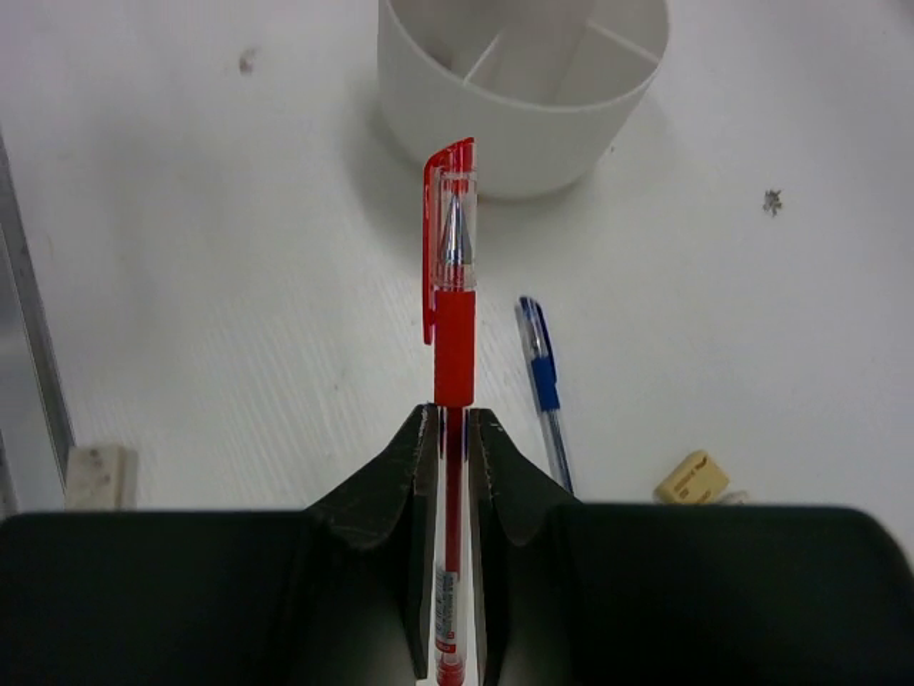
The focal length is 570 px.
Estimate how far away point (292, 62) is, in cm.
35.1
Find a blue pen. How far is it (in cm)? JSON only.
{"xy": [537, 346], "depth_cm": 30.4}
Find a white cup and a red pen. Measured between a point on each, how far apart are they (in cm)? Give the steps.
White cup: at (454, 79), depth ≈ 24.7 cm
Red pen: at (449, 203), depth ≈ 13.3 cm
Gap across the image ≈ 8.3 cm
Depth gap = 24.7 - 13.3 = 11.4 cm
Straight-line distance = √(gap across the image² + depth gap²) = √(8.3² + 11.4²) = 14.1 cm
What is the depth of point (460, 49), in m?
0.293
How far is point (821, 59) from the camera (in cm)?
43.6
